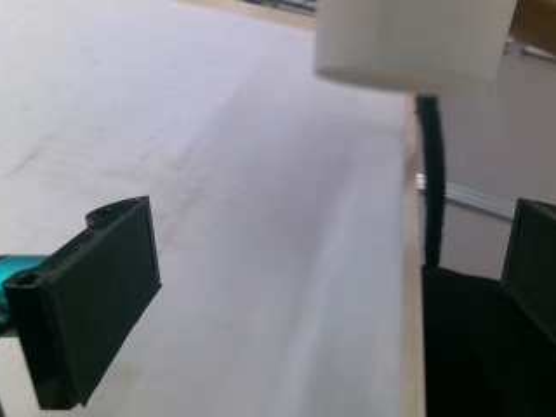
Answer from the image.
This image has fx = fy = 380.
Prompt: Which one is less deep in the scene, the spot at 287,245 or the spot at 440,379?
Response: spot at 287,245

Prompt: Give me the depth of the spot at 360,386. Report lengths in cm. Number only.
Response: 17.6

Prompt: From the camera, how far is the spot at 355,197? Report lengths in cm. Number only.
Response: 28.1

